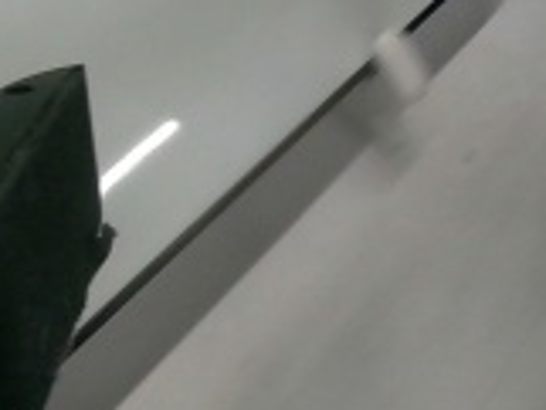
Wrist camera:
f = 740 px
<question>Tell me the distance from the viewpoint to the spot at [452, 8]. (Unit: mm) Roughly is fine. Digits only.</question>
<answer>279</answer>
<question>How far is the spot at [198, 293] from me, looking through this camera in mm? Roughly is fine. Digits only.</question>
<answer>203</answer>
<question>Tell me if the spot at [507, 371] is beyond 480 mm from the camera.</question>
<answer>no</answer>
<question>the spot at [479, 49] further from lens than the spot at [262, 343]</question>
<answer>yes</answer>
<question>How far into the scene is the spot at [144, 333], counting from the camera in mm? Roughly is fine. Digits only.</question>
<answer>195</answer>
